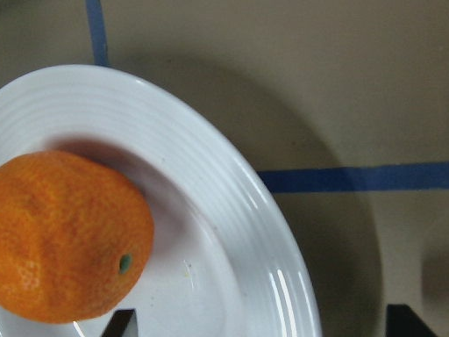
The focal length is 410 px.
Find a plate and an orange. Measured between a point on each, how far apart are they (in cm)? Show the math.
Plate: pixel (222, 297), depth ~ 18.4 cm
Orange: pixel (56, 234), depth ~ 14.8 cm
Difference across the image ~ 6.9 cm
Depth difference = 18.4 - 14.8 = 3.6 cm
Straight-line distance = sqrt(difference across the image**2 + depth difference**2) = sqrt(6.9**2 + 3.6**2) = 7.8 cm
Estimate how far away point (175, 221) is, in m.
0.19
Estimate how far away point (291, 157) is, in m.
0.17
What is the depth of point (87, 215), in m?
0.15
